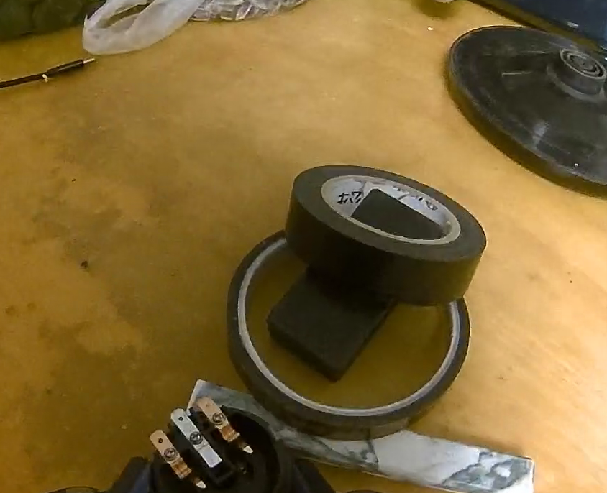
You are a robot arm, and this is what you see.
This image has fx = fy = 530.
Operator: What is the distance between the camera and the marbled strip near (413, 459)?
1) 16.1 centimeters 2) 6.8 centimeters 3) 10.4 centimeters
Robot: 1) 16.1 centimeters
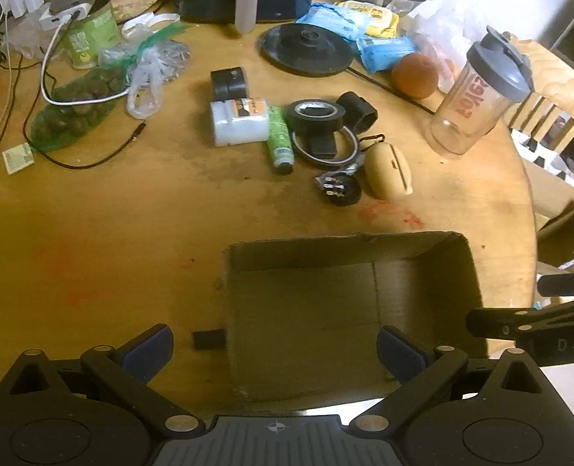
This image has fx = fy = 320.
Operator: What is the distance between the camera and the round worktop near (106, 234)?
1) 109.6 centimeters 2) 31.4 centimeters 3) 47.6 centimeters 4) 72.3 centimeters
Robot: 2) 31.4 centimeters
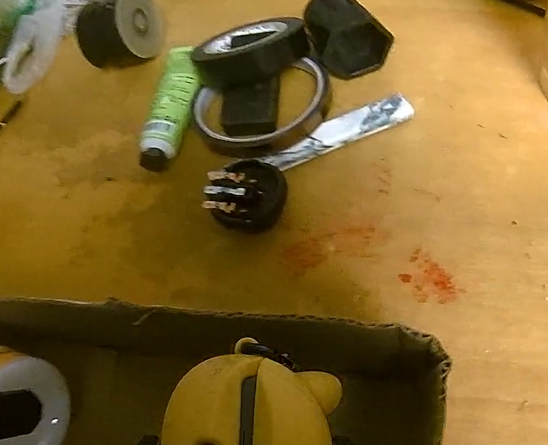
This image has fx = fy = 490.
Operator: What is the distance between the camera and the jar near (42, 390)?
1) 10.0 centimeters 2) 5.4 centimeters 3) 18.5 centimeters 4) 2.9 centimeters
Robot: 3) 18.5 centimeters
